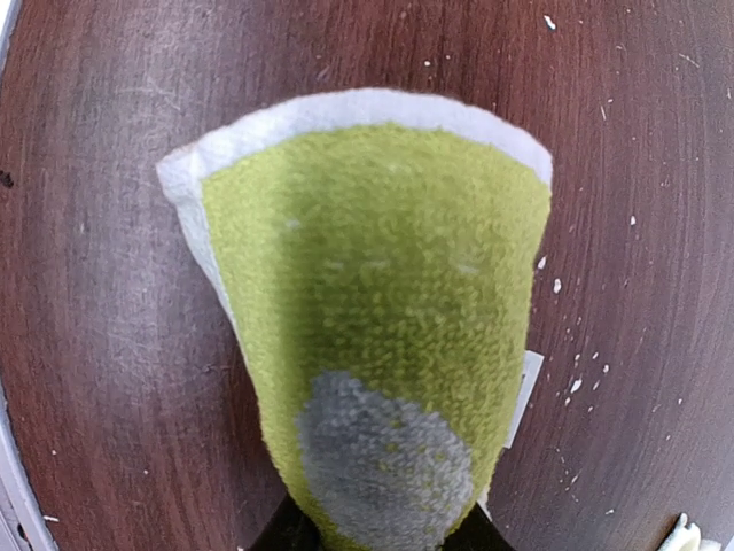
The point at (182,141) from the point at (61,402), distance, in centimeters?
7.8 cm

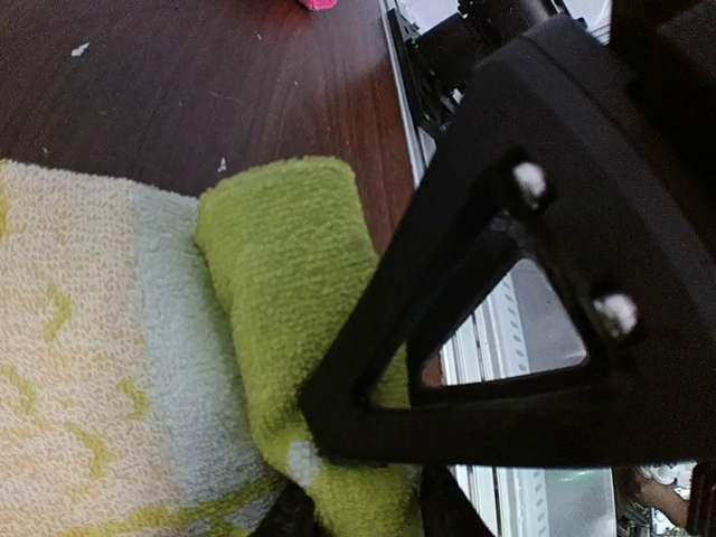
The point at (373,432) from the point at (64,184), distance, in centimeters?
8.8 cm

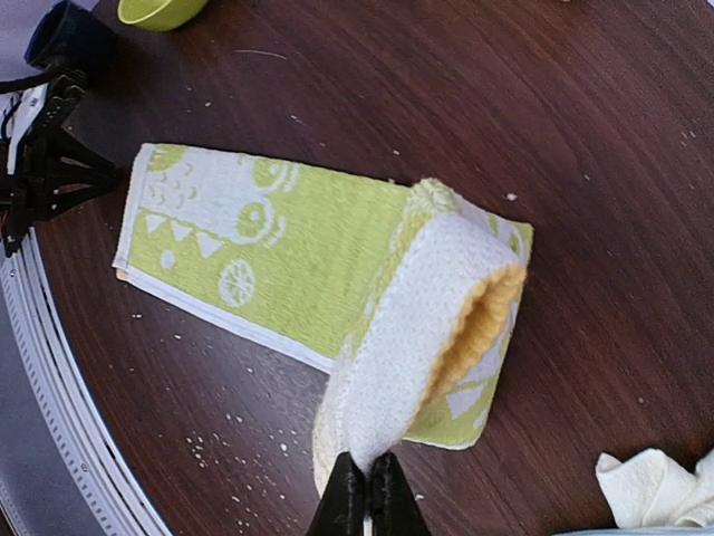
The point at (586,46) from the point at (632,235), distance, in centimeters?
13.9 cm

